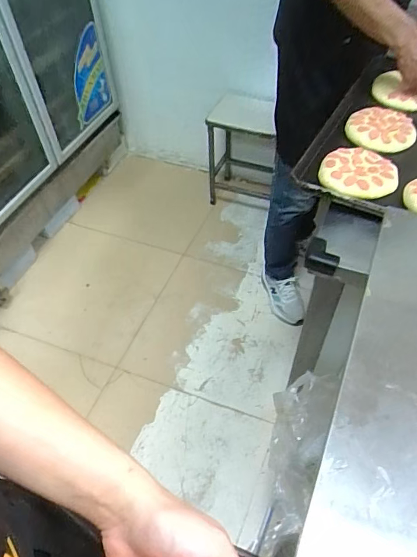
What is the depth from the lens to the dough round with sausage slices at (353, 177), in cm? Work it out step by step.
Edge pixels: (318, 170), (398, 177)
True span across the view ≈ 16.2 cm
Apparent span = √((398 − 318)² + (177 − 170)²) = 80 px
Focal length ≈ 420 px
Depth = focal length × true span ÷ apparent span = 420 × 16.2 ÷ 80 = 85.0 cm
